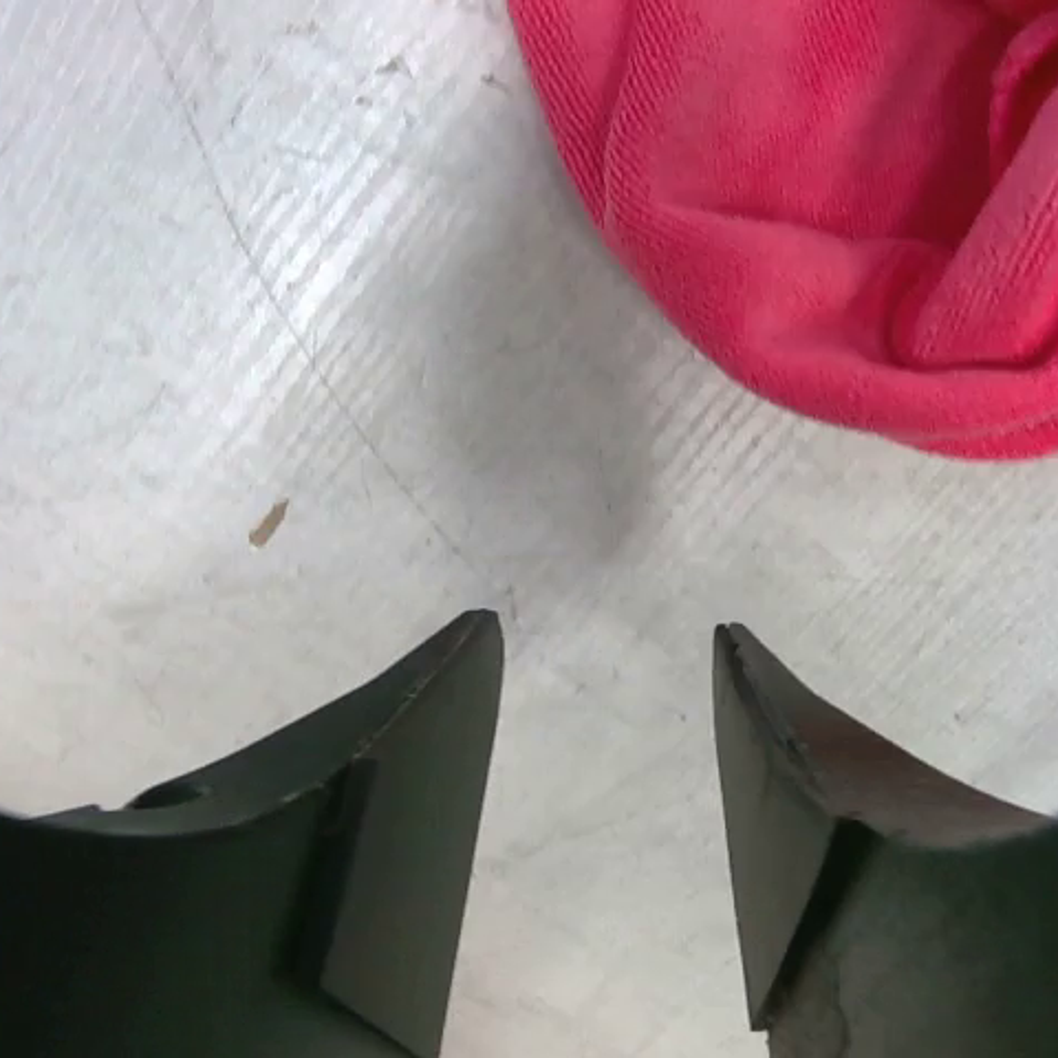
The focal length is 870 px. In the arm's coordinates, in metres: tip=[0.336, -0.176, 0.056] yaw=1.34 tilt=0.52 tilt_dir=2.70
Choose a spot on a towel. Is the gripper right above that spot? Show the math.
Towel: at (977, 230)
Where the gripper would land: (589, 544)
Error right in the picture ≈ 0.059 m
Error up in the picture ≈ 0.066 m
Picture right, in the arm's axes = (cos(yaw), sin(yaw)) = (cos(1.34), sin(1.34)) = (0.229, 0.973)
Picture up, in the arm's axes = (-sin(yaw), cos(yaw)) = (-0.973, 0.229)
Move = error right * picture right + error up * picture up = 0.059 * (0.229, 0.973) + 0.066 * (-0.973, 0.229) = (-0.051, 0.073) m
Target = tip + move = (0.336, -0.176) + (-0.051, 0.073) = (0.285, -0.103) m
Distance to move = sqrt((-0.051)^2 + 0.073^2) = 0.089 m
Lined up (within 0.02 m)? 0.089 >= 0.02, so no
